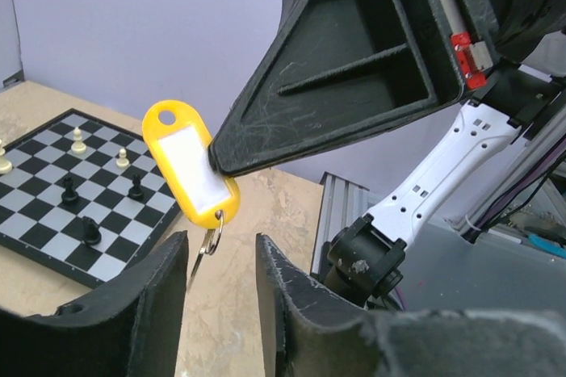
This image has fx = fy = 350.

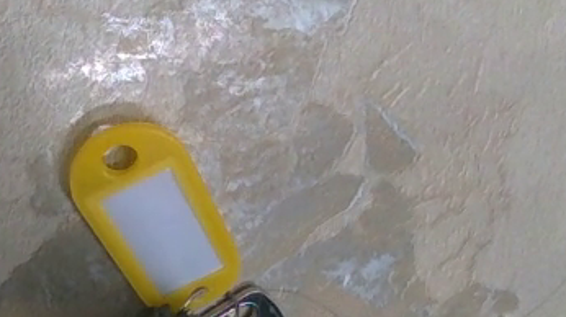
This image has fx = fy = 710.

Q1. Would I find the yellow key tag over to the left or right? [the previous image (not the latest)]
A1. left

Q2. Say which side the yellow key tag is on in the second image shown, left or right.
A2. left

